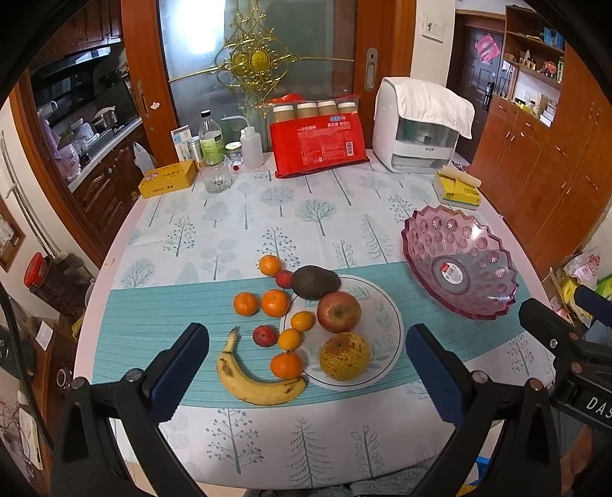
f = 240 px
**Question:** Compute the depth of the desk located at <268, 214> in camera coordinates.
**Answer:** The range from the camera to the desk located at <268, 214> is 54.1 cm.

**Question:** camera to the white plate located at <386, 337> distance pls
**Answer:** The white plate located at <386, 337> sits 35.5 cm from the camera.

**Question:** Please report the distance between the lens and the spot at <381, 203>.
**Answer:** The photo places the spot at <381, 203> at a depth of 56.6 cm.

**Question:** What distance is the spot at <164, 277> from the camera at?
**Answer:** The distance between the camera and the spot at <164, 277> comes out to 42.9 cm.

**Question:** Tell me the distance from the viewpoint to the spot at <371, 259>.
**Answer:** The distance from the camera to the spot at <371, 259> is 45.5 cm.

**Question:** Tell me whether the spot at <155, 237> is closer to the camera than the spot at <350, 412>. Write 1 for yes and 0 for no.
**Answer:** 0

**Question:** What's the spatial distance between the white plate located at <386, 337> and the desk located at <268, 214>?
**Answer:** The 3D distance between the white plate located at <386, 337> and the desk located at <268, 214> comes to 37.0 cm.

